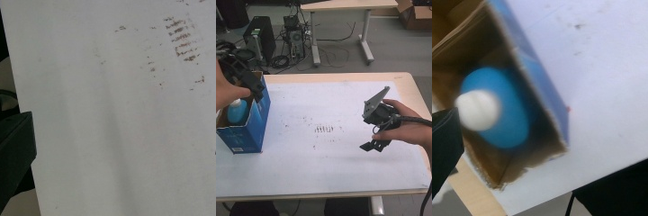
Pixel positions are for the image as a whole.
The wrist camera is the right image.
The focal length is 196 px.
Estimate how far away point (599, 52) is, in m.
0.315
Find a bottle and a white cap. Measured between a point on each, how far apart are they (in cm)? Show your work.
Bottle: at (505, 112), depth ≈ 16.9 cm
White cap: at (477, 110), depth ≈ 14.8 cm
Gap in the image plane ≈ 1.8 cm
Depth gap = 16.9 - 14.8 = 2.1 cm
Total distance = sqrt(gap in the image plane^2 + depth gap^2) = sqrt(1.8^2 + 2.1^2) = 2.8 cm
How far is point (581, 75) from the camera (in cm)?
32.6
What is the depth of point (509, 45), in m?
0.170
